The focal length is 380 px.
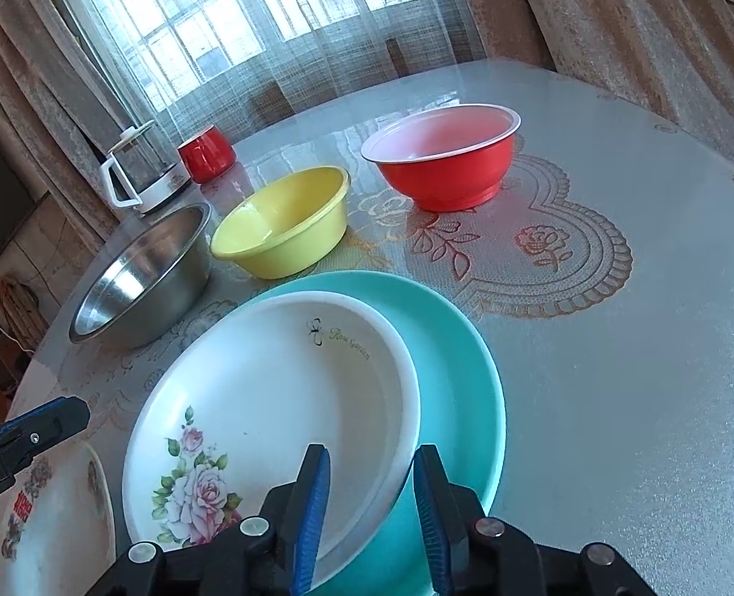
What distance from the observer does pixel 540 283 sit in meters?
0.185

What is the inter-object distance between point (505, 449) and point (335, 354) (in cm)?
9.0

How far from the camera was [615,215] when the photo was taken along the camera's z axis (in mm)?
204

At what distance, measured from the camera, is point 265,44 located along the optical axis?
2.907ft

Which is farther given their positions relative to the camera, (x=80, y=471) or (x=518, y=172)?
(x=518, y=172)

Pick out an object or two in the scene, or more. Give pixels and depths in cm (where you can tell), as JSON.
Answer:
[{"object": "teal plate", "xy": [459, 369], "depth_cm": 15.2}, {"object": "yellow bowl", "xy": [285, 222]}, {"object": "desk", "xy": [685, 357], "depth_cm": 12.4}, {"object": "floral white plate", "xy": [270, 418], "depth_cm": 17.1}]

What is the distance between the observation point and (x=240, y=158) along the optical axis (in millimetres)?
648

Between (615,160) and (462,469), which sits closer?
(462,469)

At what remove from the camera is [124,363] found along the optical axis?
0.932 ft

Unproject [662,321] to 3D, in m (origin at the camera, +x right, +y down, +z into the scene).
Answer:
(0.144, 0.005, 0.141)

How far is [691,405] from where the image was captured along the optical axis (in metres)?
0.108

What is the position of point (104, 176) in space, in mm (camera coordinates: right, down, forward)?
(-491, -251, 557)

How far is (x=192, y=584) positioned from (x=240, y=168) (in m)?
0.634

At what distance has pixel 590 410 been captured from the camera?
0.127m

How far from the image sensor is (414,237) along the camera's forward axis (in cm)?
25.3

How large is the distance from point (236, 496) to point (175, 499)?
0.038 meters

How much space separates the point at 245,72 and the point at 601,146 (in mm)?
1033

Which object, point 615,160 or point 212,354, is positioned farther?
point 615,160
